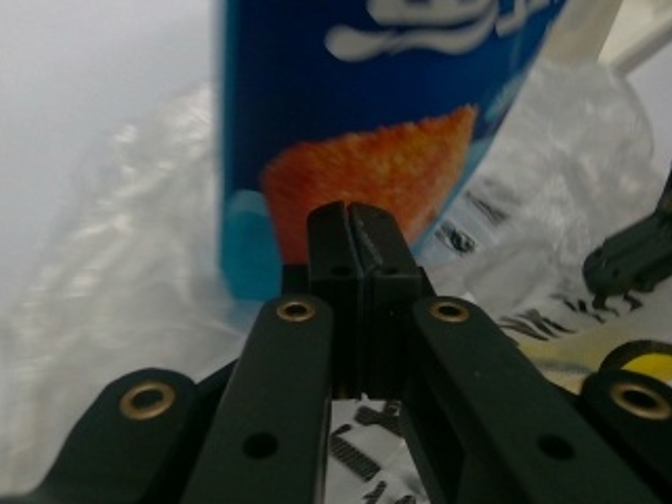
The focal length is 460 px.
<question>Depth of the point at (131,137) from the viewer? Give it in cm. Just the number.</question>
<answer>24.1</answer>
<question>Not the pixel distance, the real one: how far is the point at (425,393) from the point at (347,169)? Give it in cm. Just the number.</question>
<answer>6.6</answer>
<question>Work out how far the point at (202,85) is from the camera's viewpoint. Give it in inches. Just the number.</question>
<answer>10.8</answer>
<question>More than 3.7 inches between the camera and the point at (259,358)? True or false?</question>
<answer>False.</answer>
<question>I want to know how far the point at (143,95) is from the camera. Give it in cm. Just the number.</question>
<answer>25.9</answer>
